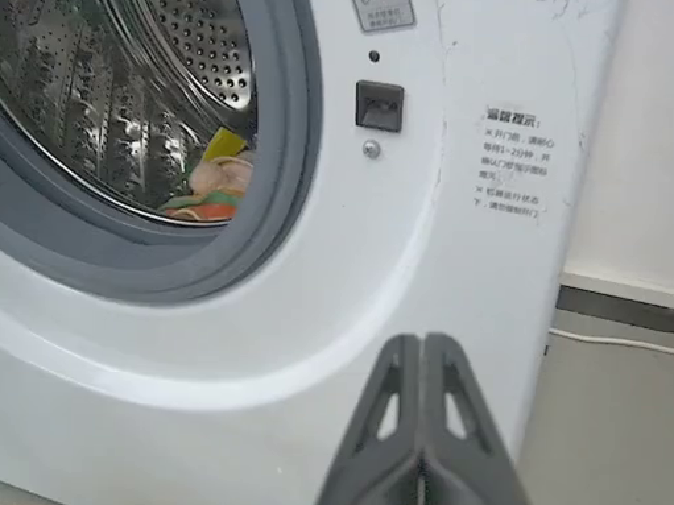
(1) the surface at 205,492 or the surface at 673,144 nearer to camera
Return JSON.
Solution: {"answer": "surface at 205,492"}
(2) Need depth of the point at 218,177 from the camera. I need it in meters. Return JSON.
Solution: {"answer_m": 0.611}
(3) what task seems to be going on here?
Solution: it looks like the gripper is loading or unloading a washing machine.
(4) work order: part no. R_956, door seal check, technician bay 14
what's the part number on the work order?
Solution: the part number is R_956.
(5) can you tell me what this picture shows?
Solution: a gripper in front of a white front-loading washing machine with its drum open and a few colorful soft items inside.
